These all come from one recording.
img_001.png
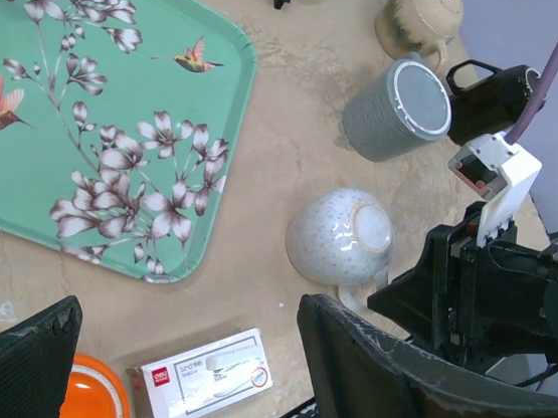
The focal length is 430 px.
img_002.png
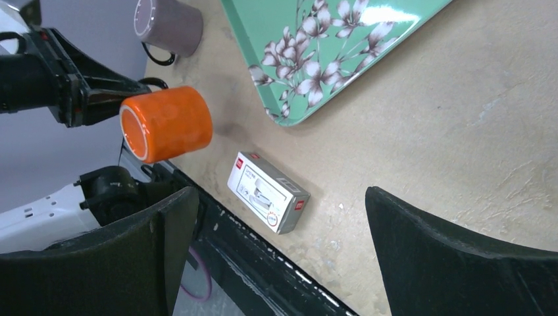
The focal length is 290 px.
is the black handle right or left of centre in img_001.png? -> right
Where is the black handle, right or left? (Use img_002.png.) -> left
